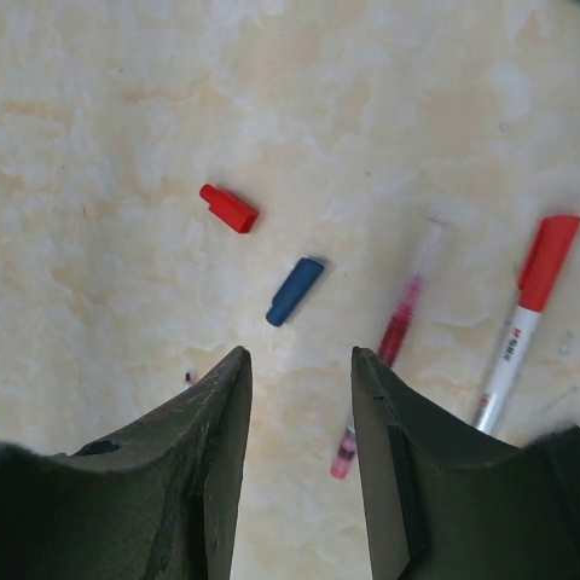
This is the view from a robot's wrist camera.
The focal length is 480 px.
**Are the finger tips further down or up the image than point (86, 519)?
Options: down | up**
up

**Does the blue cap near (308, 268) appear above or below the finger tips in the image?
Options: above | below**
above

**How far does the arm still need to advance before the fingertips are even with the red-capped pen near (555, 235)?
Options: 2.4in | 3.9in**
2.4in

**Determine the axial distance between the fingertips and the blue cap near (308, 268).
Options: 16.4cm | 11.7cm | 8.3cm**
8.3cm

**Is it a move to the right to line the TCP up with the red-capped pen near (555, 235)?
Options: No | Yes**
Yes

